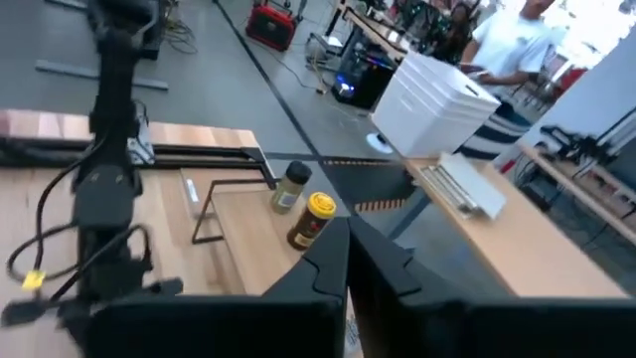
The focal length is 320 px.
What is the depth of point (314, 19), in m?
4.83
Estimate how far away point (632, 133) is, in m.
2.62
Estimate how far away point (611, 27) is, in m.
3.27
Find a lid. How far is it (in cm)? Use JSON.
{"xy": [321, 204], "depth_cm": 54.2}
